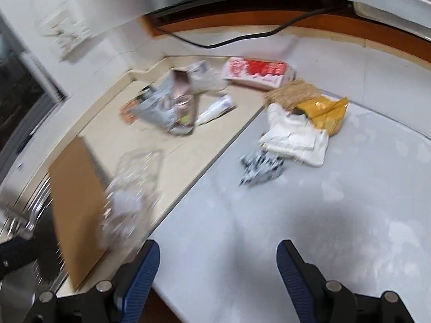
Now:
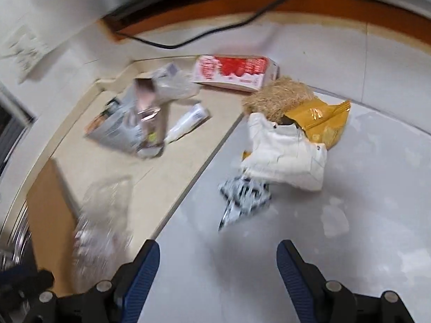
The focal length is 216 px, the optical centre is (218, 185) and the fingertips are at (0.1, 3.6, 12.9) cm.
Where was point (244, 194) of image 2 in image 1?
[261, 163]
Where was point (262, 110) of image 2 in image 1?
[279, 102]
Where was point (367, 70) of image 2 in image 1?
[366, 77]
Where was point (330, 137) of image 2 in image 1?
[332, 125]
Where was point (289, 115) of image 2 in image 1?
[300, 106]
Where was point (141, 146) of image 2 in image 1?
[174, 125]
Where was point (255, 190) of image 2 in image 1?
[269, 160]
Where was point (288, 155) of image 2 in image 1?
[297, 133]
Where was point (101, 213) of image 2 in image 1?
[132, 179]
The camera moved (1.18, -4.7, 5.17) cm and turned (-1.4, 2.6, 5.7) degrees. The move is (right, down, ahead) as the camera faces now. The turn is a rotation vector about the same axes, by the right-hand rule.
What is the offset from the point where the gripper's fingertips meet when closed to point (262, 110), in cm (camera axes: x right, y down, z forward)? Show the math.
In image 1: (279, 102)
Lens distortion: too large to triangulate
Depth by eye ≈ 22.1 cm
Right of the camera ≈ 4.8 cm
Down from the camera ≈ -8.2 cm
Offset = (right, down, depth) − fingertips = (4.8, -8.2, 22.1) − (0.1, 3.6, 12.9) = (4.7, -11.8, 9.2) cm
Between the fingers? no
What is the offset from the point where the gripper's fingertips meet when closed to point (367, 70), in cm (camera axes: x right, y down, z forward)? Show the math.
In image 1: (366, 77)
Lens distortion: too large to triangulate
Depth by eye ≈ 17.6 cm
Right of the camera ≈ 17.2 cm
Down from the camera ≈ -13.3 cm
Offset = (right, down, depth) − fingertips = (17.2, -13.3, 17.6) − (0.1, 3.6, 12.9) = (17.1, -16.9, 4.7) cm
Between the fingers? no
